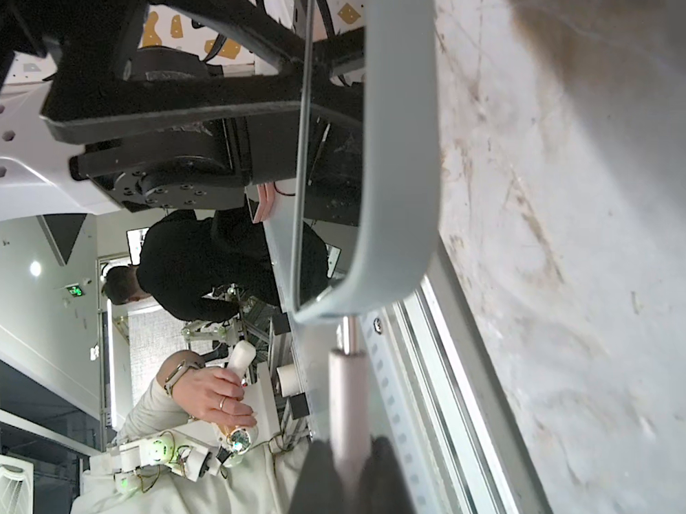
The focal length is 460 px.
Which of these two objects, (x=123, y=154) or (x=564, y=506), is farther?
(x=123, y=154)

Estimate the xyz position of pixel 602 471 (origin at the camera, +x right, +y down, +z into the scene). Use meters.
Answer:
(0.077, 0.058, 0.142)

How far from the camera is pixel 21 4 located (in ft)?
0.334

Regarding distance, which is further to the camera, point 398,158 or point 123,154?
point 123,154

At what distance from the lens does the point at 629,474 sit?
0.132m

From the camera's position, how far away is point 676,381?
111 millimetres

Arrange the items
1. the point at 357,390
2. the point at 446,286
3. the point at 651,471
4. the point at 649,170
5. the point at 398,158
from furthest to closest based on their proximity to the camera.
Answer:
the point at 446,286
the point at 651,471
the point at 649,170
the point at 357,390
the point at 398,158

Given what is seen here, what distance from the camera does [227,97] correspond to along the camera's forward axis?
0.419 ft

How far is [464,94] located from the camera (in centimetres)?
16.8

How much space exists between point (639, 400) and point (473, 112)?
0.098 meters

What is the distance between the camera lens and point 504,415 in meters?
0.198

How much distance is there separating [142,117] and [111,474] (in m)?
0.954

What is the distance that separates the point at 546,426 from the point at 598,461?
0.86 inches

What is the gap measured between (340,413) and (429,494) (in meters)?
0.224

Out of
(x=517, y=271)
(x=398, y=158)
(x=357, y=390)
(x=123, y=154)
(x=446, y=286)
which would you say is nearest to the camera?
(x=398, y=158)

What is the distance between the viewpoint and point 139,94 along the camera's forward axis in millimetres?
122

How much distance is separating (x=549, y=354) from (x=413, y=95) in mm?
122

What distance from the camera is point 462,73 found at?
0.546ft

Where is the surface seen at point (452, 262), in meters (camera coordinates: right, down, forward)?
(0.051, 0.001, 0.214)

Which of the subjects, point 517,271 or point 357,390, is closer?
point 357,390

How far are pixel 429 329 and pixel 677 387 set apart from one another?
135mm

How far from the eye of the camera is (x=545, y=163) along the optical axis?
0.444ft

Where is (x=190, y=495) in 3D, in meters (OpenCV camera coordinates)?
(-0.278, 0.402, 0.911)
